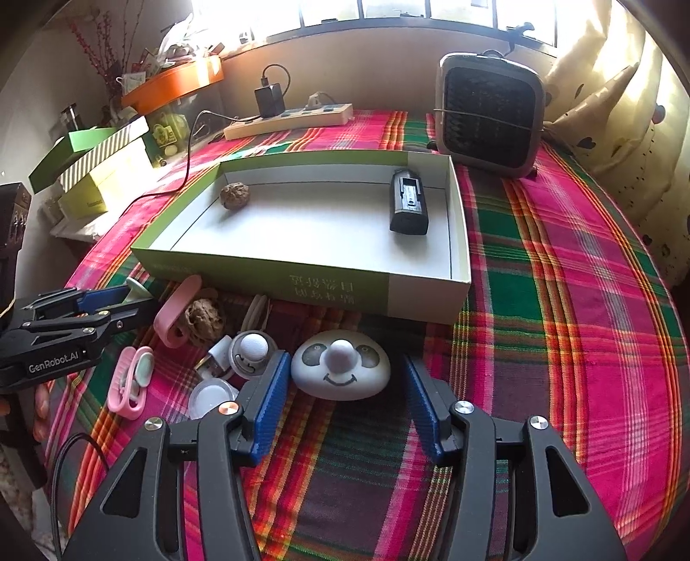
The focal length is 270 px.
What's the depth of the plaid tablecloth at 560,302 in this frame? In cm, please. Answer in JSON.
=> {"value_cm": 13.3}
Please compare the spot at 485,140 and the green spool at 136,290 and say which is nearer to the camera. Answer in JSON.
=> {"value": "green spool at 136,290"}
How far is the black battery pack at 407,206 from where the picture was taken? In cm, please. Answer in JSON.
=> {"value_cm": 17.2}
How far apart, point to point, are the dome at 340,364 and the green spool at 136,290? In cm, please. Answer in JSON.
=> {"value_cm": 16.1}
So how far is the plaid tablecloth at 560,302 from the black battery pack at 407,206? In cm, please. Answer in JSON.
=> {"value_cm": 12.6}
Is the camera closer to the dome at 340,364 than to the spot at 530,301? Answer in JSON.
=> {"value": true}
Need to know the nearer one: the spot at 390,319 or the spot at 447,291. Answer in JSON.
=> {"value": "spot at 447,291"}
